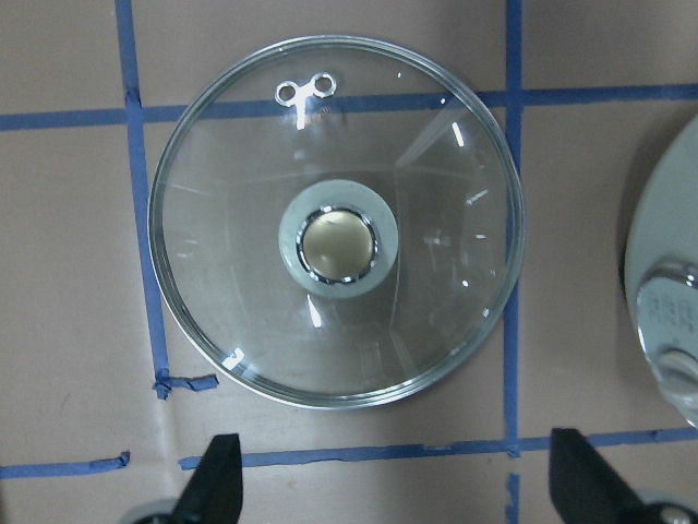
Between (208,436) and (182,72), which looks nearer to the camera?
(182,72)

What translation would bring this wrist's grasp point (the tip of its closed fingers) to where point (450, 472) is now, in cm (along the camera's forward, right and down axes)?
(20.1, 5.8, 9.3)

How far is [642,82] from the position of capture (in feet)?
1.05

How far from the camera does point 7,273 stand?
33.0cm

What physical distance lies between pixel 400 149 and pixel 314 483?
240mm

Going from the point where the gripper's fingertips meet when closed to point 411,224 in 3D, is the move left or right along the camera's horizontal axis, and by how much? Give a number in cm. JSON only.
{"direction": "right", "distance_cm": 2.6}

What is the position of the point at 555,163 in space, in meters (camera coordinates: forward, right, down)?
(0.327, 0.131, -0.063)

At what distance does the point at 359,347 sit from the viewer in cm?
34.4

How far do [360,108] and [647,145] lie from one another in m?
0.19

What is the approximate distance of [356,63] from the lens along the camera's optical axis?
12.34 inches

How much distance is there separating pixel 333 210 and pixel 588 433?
249 millimetres

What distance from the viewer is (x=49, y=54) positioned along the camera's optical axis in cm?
30.8

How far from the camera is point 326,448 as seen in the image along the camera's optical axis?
1.168 ft

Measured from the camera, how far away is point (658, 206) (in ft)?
0.93

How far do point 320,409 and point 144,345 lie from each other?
12.7 centimetres

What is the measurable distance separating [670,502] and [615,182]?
0.24m

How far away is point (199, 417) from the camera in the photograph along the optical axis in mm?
350

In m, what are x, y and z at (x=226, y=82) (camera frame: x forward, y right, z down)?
(0.313, -0.079, -0.111)

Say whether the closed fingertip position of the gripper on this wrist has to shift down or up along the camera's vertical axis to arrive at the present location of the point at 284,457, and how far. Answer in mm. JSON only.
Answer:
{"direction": "down", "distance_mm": 81}

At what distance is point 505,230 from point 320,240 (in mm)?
135

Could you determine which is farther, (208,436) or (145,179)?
(208,436)

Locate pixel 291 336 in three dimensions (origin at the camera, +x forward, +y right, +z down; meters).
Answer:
(0.342, -0.042, 0.051)

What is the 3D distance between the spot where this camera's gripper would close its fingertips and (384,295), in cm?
18.1

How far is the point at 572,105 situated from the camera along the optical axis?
32.1 cm
